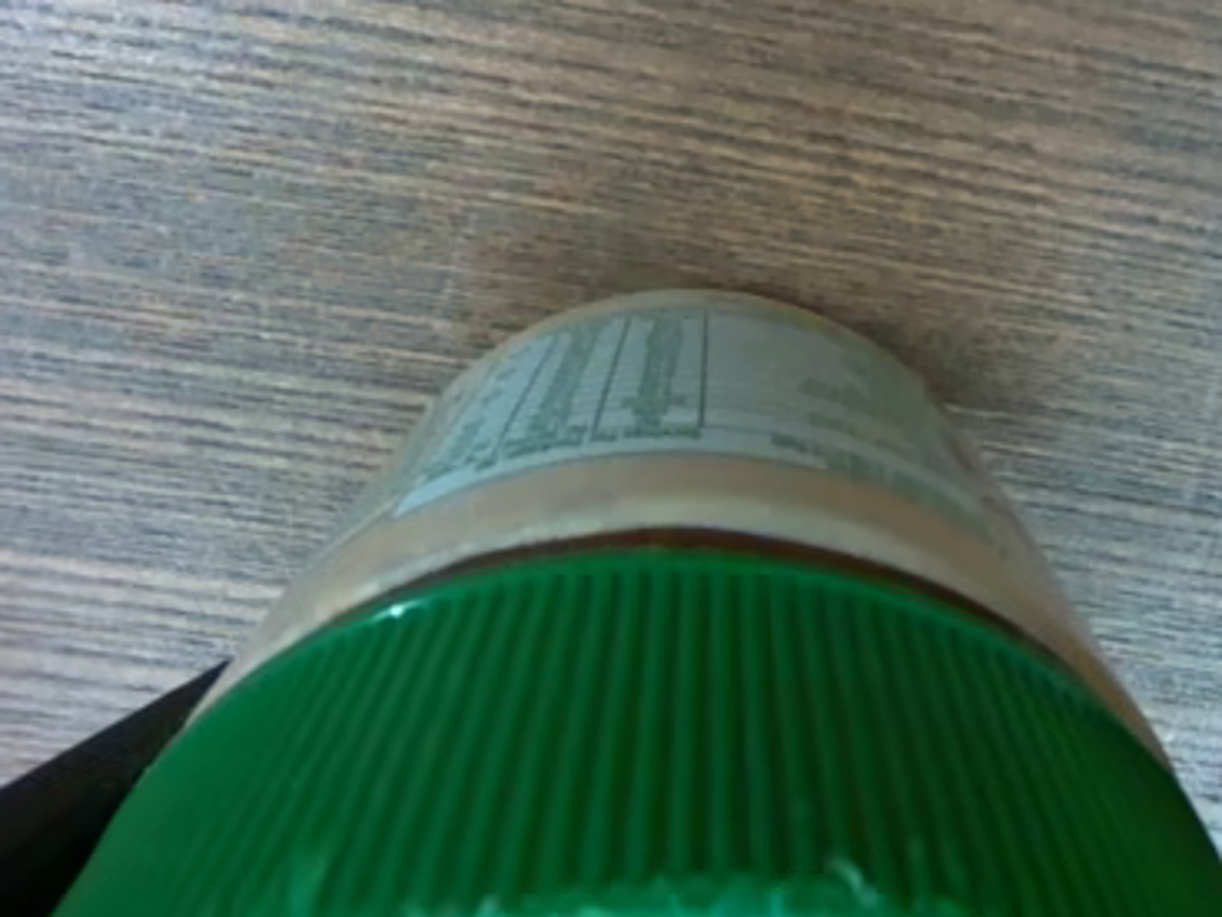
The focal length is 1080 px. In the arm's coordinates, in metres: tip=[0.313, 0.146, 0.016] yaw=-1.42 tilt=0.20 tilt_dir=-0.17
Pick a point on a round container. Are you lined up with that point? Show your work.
Round container: pixel (672, 669)
Where the gripper would land: (743, 568)
Error right in the picture ≈ -0.006 m
Error up in the picture ≈ 0.025 m (as if seen from straight overhead; perspective puts the point's pixel below the landing spot)
Picture right, in the arm's axes = (cos(yaw), sin(yaw)) = (cos(-1.42), sin(-1.42)) = (0.150, -0.989)
Picture up, in the arm's axes = (-sin(yaw), cos(yaw)) = (0.989, 0.150)
Move = error right * picture right + error up * picture up = -0.006 * (0.150, -0.989) + 0.025 * (0.989, 0.150) = (0.024, 0.010) m
Target = tip + move = (0.313, 0.146) + (0.024, 0.010) = (0.337, 0.156) m
Length of the move = sqrt(0.024^2 + 0.010^2) = 0.026 m
Lined up (within 0.02 m)? 0.026 >= 0.02, so no
